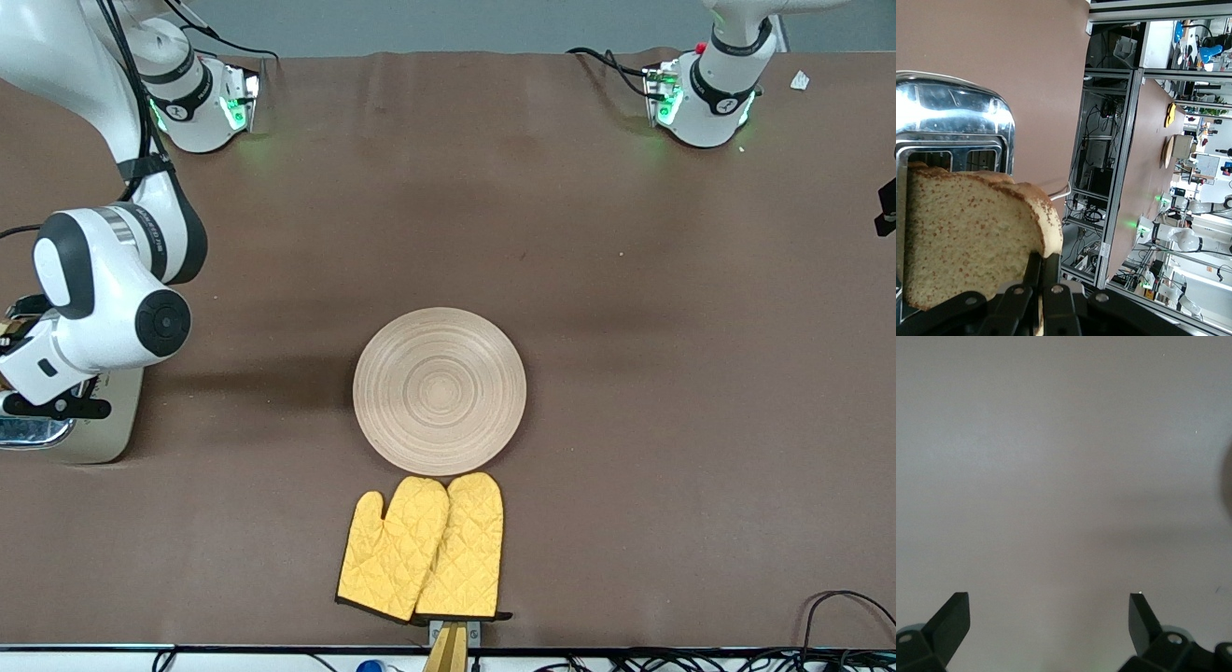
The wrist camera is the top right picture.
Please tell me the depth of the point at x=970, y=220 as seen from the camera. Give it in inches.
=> 7.0
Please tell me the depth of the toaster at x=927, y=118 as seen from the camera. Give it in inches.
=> 7.3
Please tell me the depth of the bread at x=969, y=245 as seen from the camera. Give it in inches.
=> 7.1
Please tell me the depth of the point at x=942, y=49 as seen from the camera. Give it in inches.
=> 14.6
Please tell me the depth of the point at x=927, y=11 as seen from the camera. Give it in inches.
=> 13.5
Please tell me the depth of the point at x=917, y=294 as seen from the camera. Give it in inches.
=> 7.9
